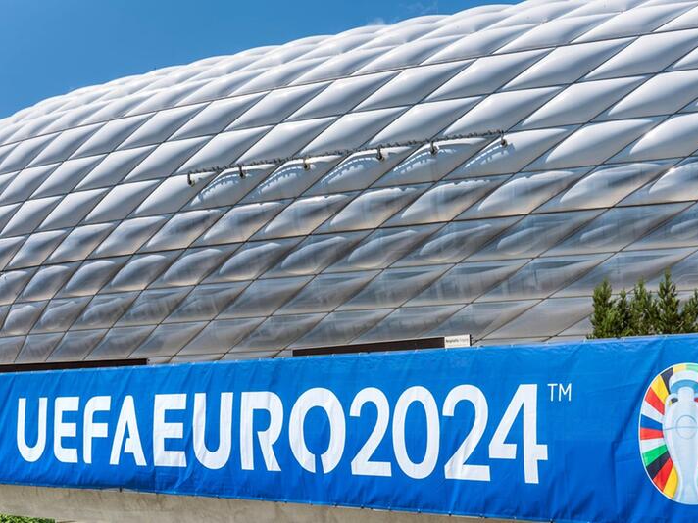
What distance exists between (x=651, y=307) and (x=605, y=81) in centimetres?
747

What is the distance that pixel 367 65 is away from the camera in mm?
29032

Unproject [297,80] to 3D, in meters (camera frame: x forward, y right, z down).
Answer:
(29.88, -1.55, -5.46)

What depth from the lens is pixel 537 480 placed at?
893cm

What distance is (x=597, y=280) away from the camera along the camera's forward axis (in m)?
25.8

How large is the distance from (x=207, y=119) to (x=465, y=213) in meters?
8.96

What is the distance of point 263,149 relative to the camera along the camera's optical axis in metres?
29.4

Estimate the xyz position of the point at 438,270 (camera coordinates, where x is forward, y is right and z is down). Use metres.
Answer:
(27.39, 2.50, 0.26)

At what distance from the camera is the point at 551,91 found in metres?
26.3

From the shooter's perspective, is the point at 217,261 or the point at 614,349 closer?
the point at 614,349

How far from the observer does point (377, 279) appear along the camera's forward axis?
28.1m

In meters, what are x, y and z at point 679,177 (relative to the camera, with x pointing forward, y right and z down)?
(24.64, 8.35, -2.12)

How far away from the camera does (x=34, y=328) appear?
112 ft

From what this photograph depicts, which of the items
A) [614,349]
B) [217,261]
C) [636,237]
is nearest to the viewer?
[614,349]

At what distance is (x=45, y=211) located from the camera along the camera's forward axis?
33.2 metres

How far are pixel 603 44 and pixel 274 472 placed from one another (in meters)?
18.7

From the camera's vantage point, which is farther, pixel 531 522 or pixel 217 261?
pixel 217 261

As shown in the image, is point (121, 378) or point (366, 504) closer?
point (366, 504)

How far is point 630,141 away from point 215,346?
45.8ft

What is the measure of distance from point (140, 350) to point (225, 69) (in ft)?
31.4

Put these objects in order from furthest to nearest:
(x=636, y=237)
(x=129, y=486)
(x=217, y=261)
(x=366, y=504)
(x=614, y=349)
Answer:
(x=217, y=261)
(x=636, y=237)
(x=129, y=486)
(x=366, y=504)
(x=614, y=349)

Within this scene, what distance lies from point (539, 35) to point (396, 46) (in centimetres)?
437

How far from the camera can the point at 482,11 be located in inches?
1180
